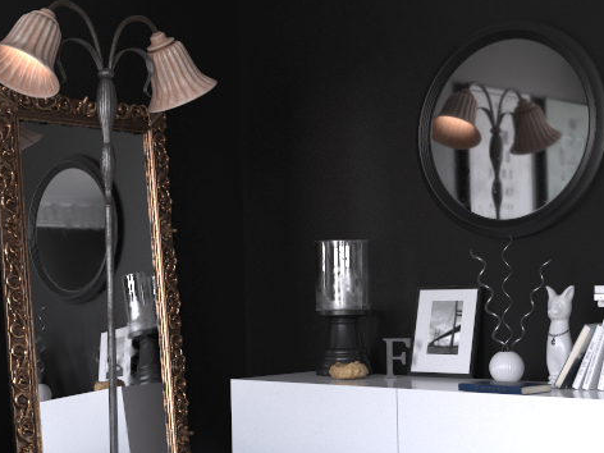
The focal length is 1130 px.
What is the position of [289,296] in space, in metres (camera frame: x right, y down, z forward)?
(-0.06, 0.35, 5.76)

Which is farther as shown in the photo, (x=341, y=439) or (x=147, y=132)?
(x=147, y=132)

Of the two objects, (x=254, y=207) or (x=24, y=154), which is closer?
(x=24, y=154)

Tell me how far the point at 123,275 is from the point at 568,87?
2.12 m

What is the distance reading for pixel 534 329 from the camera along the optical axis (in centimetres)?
485

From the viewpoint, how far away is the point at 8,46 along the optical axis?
4034 millimetres

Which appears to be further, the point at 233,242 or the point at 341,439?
the point at 233,242

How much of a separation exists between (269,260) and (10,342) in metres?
1.60

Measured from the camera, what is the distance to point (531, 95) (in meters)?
4.86

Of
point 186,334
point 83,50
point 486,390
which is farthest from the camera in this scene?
point 186,334

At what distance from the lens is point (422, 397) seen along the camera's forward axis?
4414 mm

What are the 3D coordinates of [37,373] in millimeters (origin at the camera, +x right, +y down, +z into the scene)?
(-1137, 630, 4792)

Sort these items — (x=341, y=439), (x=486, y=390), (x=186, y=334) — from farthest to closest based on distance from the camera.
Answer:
(x=186, y=334) > (x=341, y=439) > (x=486, y=390)

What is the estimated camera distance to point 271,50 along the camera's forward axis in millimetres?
5890

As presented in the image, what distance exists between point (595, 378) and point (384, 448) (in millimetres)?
855

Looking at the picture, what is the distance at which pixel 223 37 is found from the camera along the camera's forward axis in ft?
19.5

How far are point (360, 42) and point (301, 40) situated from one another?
0.38 metres

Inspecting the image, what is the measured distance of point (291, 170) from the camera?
578 cm

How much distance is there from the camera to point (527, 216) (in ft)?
15.9

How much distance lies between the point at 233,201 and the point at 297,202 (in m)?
0.39

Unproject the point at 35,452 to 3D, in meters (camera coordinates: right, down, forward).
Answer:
(-1.13, 0.96, 4.71)

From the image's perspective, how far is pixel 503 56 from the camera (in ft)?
16.3

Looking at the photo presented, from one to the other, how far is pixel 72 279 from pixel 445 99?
1.85 meters
